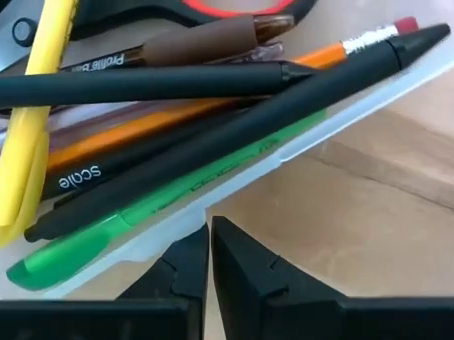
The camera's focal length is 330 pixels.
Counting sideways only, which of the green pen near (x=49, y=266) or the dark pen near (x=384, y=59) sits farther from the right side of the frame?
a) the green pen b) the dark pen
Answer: a
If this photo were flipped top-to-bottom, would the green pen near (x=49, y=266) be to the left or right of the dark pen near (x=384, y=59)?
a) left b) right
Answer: a
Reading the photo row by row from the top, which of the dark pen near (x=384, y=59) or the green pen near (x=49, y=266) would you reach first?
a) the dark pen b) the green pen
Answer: a
